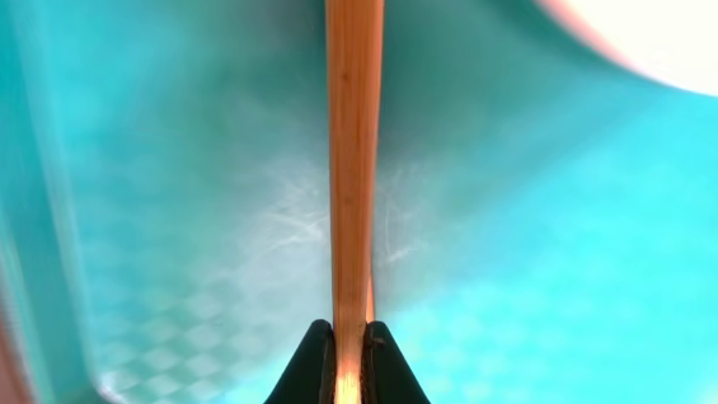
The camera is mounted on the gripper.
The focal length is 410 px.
I'd like the distance from the camera to pixel (197, 391).
~7.4 inches
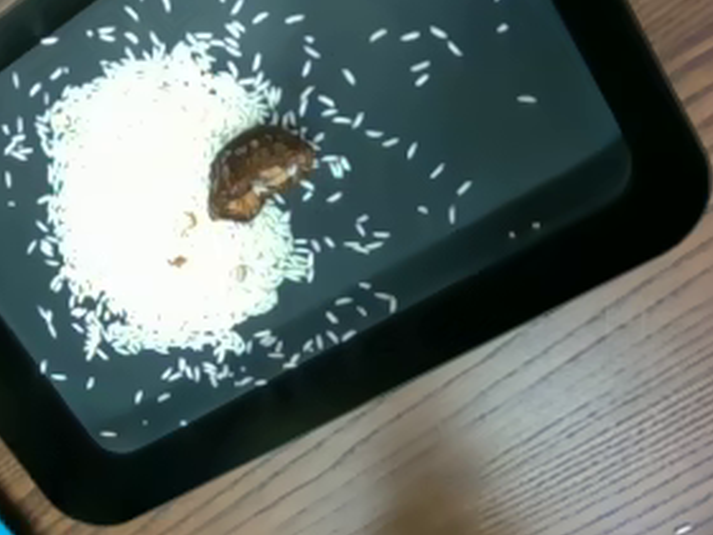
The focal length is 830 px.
I'd like the distance from the camera to pixel (171, 108).
~12.2 inches
